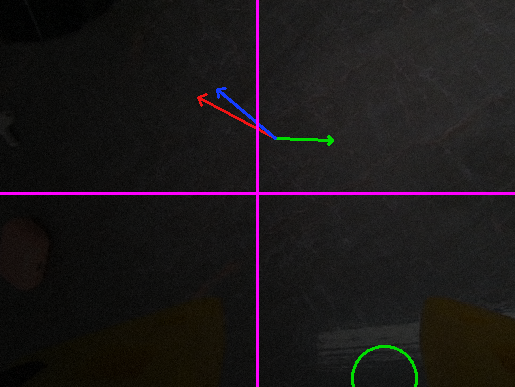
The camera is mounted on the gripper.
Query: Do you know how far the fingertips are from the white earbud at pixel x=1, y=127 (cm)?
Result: 38.9
